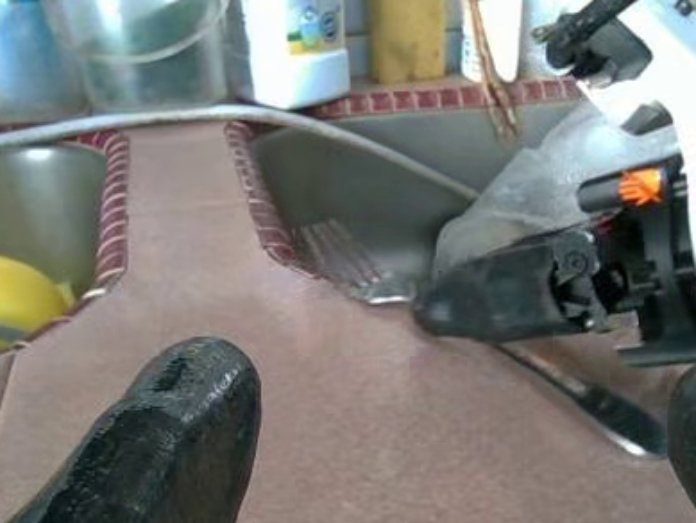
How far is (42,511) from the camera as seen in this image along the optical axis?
6.5 centimetres

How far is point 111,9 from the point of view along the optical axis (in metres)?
0.494

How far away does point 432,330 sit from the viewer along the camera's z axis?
0.261 metres

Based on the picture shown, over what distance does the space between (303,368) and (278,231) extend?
129mm

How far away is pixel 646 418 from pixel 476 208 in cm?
38.4

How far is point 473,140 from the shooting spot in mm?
617

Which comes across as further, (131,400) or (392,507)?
(392,507)

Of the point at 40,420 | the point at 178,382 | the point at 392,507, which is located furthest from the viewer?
the point at 40,420

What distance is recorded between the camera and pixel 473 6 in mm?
605

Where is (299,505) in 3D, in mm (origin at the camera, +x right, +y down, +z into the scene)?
(-13, 66, 191)

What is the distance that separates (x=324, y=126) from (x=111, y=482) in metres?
0.505

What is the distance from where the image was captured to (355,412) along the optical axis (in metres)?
0.226

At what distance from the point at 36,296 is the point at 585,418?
1.247 ft

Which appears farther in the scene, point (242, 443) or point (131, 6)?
point (131, 6)

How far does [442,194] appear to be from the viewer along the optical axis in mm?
619

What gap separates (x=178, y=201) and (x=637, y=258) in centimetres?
27.3

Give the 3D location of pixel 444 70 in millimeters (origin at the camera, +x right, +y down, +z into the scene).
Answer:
(87, -169, 650)

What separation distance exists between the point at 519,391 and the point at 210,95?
37.9cm

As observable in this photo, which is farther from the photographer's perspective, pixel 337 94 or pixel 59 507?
pixel 337 94

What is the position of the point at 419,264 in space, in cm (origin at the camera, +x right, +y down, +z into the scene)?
(6.3, 0.2, 63.2)

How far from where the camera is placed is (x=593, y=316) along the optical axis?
20.1cm

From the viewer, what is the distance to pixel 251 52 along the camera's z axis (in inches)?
21.81

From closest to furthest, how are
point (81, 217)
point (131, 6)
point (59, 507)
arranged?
point (59, 507)
point (131, 6)
point (81, 217)
